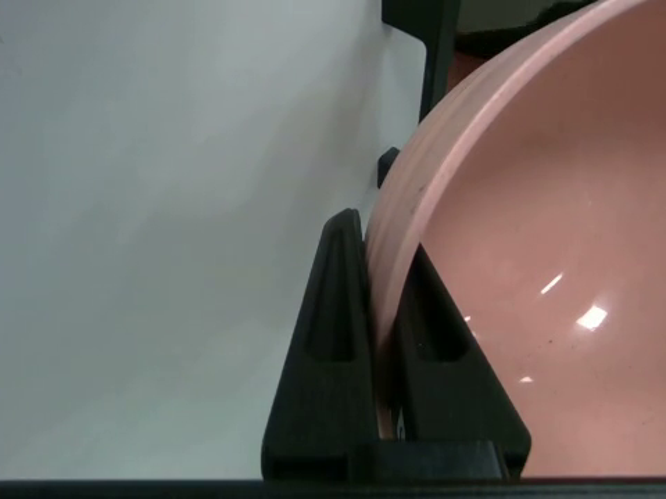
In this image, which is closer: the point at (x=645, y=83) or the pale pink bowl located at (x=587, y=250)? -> point at (x=645, y=83)
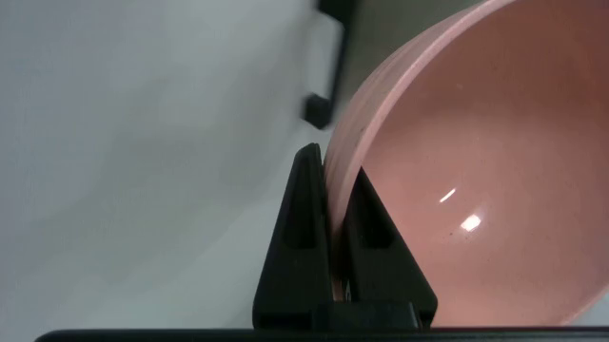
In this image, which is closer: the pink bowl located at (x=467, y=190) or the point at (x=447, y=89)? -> point at (x=447, y=89)
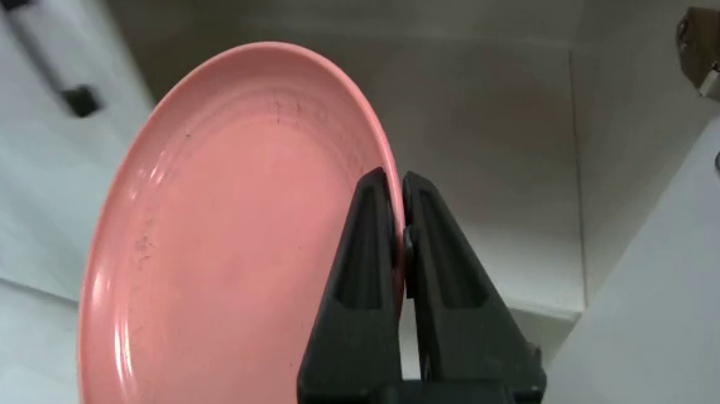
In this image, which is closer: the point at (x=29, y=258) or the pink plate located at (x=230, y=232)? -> pink plate located at (x=230, y=232)
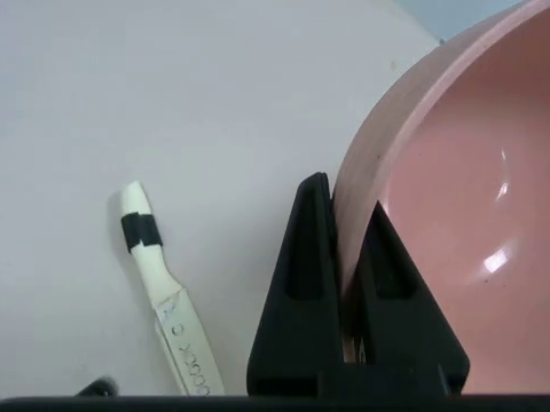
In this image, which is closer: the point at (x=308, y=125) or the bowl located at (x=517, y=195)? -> bowl located at (x=517, y=195)
